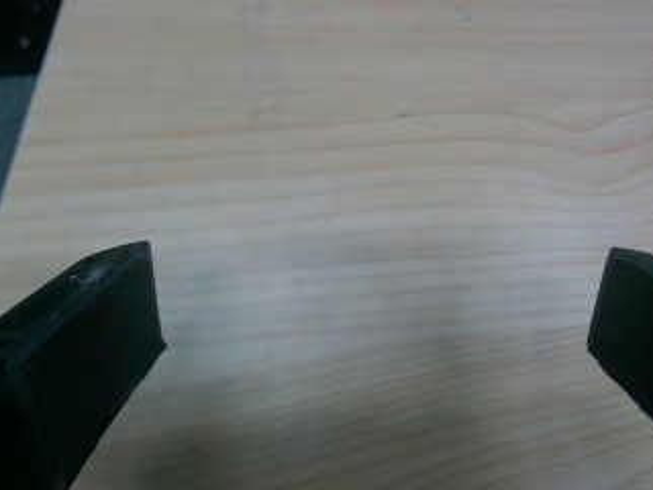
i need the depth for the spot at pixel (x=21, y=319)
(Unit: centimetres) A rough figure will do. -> Around 6 cm.
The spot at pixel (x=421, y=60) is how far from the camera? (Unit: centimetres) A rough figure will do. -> Around 18 cm.
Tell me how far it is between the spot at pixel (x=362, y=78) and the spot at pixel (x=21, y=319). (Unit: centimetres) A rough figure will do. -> Around 15 cm.
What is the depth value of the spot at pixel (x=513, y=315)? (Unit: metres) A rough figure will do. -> Around 0.13 m.
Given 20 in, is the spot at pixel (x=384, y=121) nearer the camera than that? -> Yes.
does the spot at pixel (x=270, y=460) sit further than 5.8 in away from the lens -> No.
